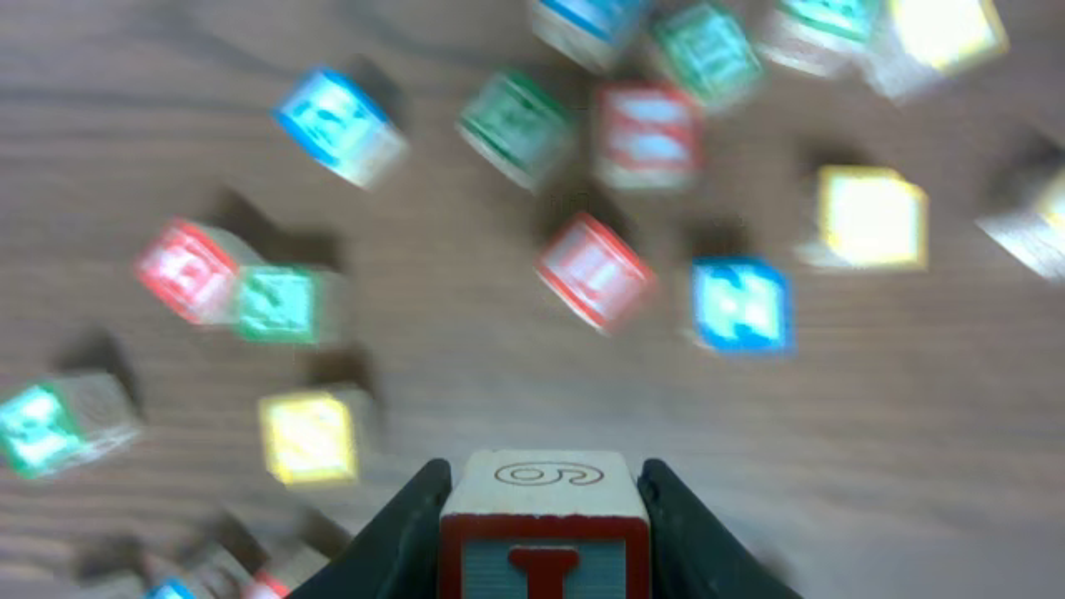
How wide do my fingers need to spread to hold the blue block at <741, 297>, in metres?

About 0.035m across.

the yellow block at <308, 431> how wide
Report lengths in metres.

Just about 0.035m.

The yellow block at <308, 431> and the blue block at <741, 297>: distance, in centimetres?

Looks like 17.2cm.

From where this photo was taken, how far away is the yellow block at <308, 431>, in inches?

Close to 8.2in.

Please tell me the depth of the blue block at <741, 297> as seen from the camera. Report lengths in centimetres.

Roughly 20.2cm from the viewpoint.

